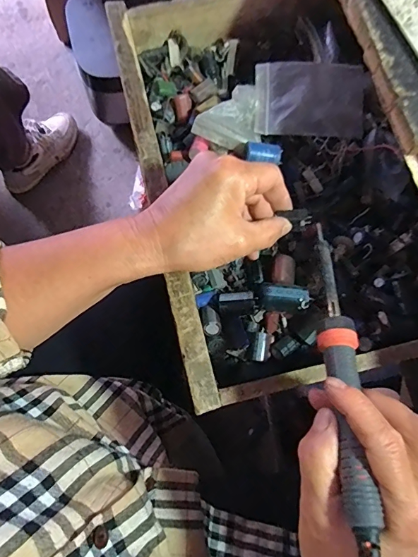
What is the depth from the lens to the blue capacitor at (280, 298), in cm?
37.5
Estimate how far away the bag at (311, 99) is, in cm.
39.1
